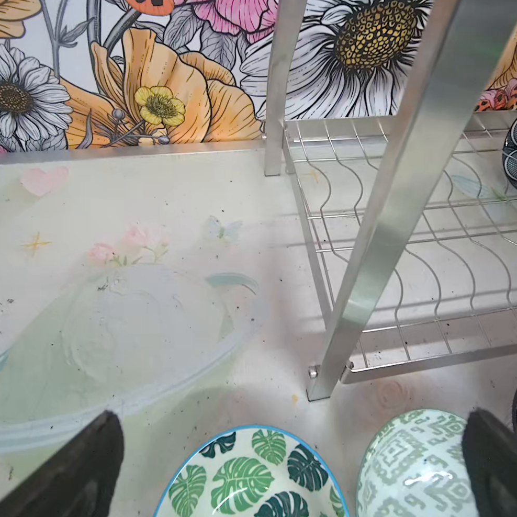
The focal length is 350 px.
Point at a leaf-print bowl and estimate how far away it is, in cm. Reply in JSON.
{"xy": [254, 496], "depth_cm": 25.8}
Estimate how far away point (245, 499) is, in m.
0.26
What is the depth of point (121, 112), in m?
0.46
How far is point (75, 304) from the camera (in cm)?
34.0
